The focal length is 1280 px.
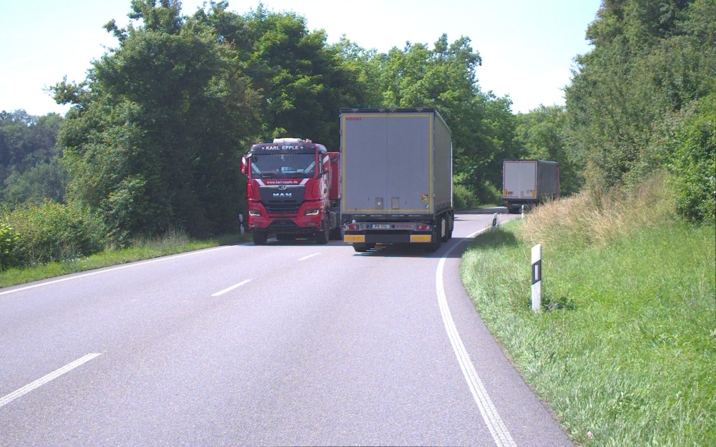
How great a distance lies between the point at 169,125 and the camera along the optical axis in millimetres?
44986

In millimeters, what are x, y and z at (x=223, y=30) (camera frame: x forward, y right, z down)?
(54125, -5607, -7944)

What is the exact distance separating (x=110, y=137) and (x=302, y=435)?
38267 millimetres

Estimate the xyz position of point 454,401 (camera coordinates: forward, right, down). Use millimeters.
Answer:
(9751, 756, 1385)

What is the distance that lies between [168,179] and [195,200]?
2.87 m

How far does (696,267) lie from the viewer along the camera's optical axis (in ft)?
65.7

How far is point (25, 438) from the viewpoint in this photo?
819 centimetres

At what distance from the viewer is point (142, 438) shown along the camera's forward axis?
8222 millimetres

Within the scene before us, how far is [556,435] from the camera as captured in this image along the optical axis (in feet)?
27.7

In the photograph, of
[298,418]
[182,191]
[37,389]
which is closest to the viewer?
[298,418]

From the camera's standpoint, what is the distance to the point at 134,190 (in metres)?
41.9

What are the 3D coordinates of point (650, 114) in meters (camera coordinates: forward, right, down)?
(38.67, 8.91, -3.15)

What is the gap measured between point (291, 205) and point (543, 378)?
3273cm

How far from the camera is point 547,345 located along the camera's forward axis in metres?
12.4

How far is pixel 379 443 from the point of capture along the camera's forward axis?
8051mm

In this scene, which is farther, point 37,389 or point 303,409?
point 37,389

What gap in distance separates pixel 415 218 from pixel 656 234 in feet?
32.4

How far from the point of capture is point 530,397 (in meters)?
10.0

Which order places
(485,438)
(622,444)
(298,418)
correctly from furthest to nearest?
(298,418) > (485,438) > (622,444)

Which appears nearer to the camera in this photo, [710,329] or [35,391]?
[35,391]

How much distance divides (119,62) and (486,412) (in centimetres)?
3710

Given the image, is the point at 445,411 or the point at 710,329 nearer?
the point at 445,411

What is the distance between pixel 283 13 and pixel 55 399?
63241 millimetres
